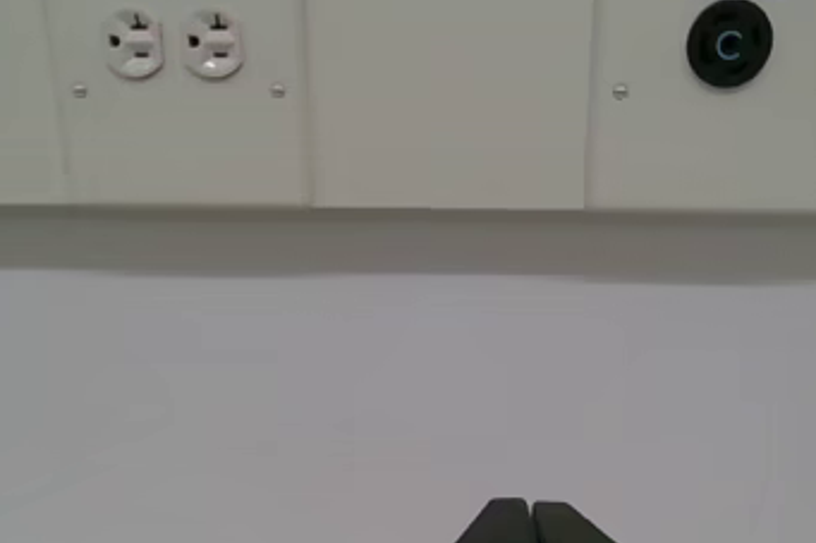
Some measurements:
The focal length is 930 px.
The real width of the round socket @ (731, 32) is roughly 4.2 cm.
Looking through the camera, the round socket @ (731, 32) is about 45.8 cm away.
